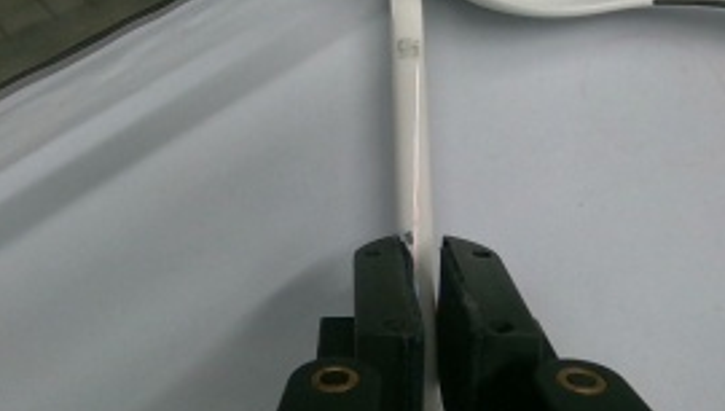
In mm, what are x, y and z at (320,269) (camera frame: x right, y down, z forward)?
(-9, 14, 121)

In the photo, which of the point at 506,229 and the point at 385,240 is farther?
the point at 506,229

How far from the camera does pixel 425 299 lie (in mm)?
100

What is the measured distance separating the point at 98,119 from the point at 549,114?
0.342ft

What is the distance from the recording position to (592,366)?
71 millimetres

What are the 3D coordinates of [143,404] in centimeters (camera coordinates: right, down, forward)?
(-4.1, 3.7, 10.7)

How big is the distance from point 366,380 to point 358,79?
88mm

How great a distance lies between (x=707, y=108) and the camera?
0.146 m

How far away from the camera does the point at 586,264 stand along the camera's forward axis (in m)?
0.126

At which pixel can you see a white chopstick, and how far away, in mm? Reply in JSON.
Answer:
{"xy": [409, 116], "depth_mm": 136}

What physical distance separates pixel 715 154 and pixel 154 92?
0.438 feet

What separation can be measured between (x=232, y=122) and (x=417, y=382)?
81mm

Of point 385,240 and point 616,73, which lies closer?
point 385,240

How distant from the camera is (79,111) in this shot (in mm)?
132

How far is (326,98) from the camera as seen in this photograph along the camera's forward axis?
5.45 inches

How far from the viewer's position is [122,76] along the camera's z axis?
13.7 centimetres

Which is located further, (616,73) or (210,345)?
(616,73)

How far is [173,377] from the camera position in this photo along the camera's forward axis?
11.0 cm
